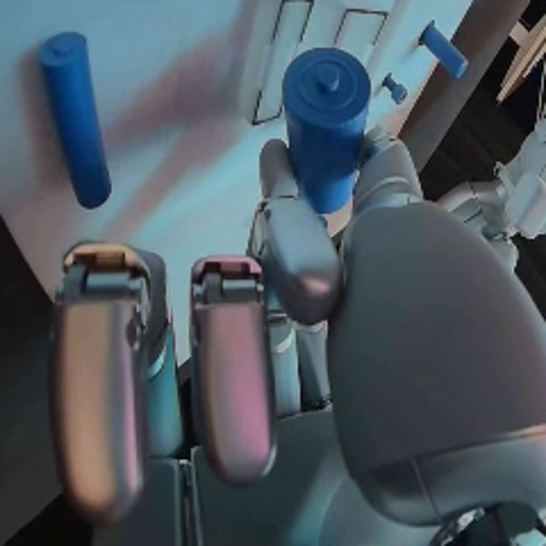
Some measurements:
Prompt: Which sits closer to the camera, the spot at pixel 199,178 or the loose blue cylinder at pixel 76,114, in this frame?
Response: The loose blue cylinder at pixel 76,114

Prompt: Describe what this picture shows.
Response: A grey robotic hand holds a thick blue cylinder above a pale surface where other blue pieces lie, with a dark floor beyond.

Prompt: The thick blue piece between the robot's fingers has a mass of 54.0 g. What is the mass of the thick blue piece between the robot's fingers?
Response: 54.0 g

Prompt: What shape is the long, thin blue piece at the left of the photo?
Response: It is a long, narrow cylinder.

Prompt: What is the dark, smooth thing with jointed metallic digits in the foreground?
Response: It is a robotic hand.

